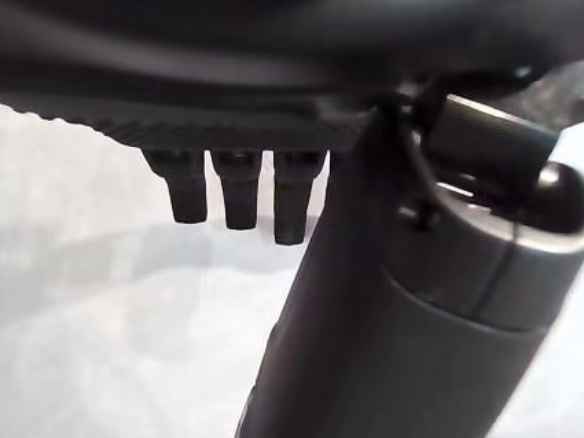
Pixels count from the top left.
lens-to-spot at pixel (2, 175) distance (cm): 26.6
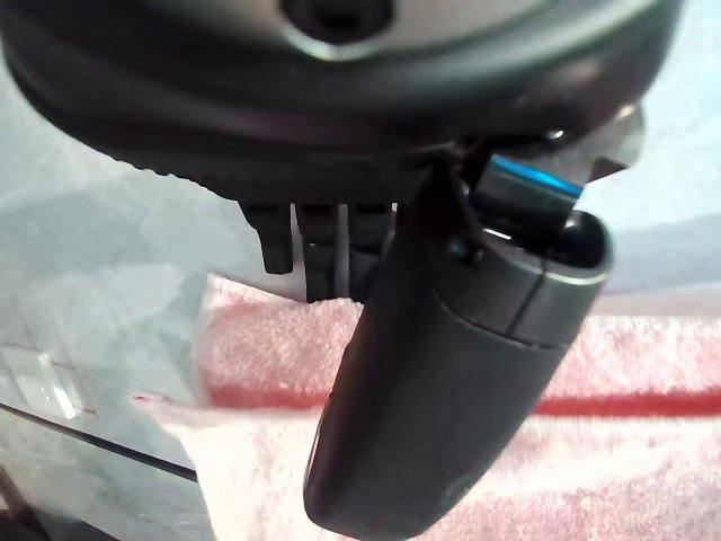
lens-to-spot at pixel (375, 196) distance (cm): 7.2
